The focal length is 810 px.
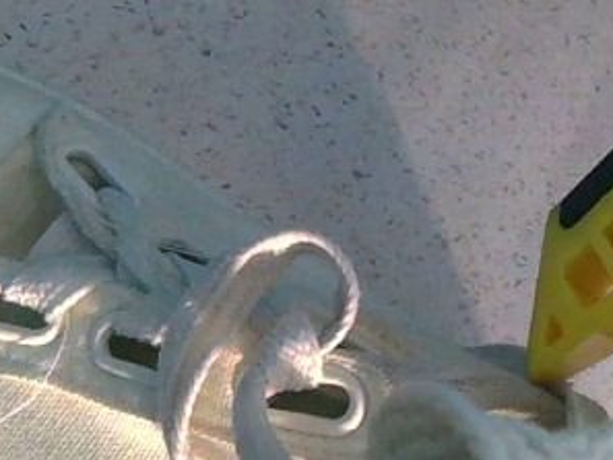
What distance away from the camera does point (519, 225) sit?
296 mm

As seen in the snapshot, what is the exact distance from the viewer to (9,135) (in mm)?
182

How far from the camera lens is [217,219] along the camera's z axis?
7.46 inches

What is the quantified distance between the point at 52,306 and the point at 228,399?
41 millimetres

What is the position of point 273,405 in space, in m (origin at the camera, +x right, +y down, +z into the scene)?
(-0.006, 0.031, 0.143)

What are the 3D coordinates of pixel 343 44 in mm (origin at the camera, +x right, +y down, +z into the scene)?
(15, -72, 311)

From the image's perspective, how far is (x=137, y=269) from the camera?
162mm

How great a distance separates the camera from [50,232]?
17.5 centimetres

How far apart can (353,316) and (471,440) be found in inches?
3.40

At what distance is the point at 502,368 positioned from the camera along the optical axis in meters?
0.167

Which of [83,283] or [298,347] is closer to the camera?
[298,347]

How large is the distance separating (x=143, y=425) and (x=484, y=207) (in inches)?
6.90

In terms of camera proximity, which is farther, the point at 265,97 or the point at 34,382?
the point at 265,97

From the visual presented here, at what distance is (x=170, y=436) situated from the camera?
0.486 ft

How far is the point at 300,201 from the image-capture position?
0.267 metres

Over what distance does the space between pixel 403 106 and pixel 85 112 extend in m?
0.140
